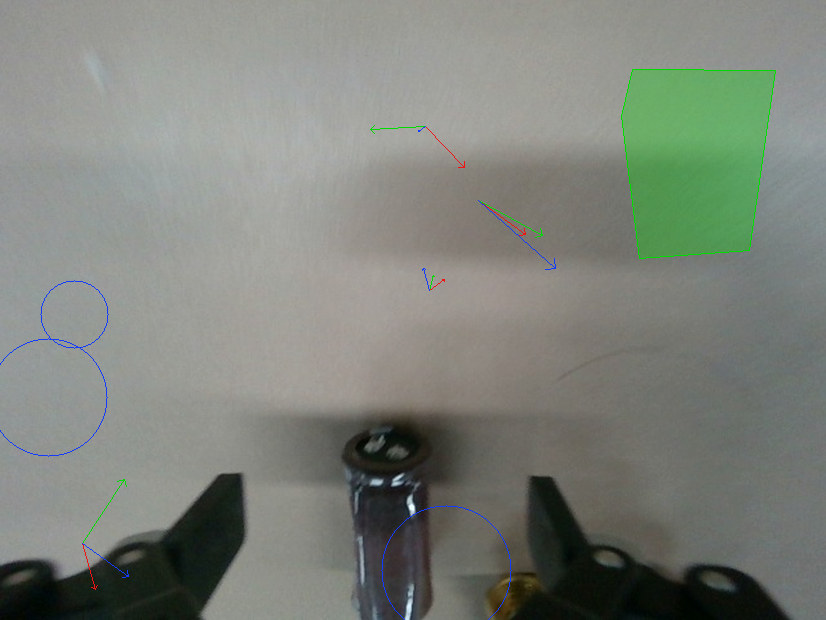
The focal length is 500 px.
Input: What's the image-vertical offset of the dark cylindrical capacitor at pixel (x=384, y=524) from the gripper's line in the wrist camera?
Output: down by 0.4 centimetres
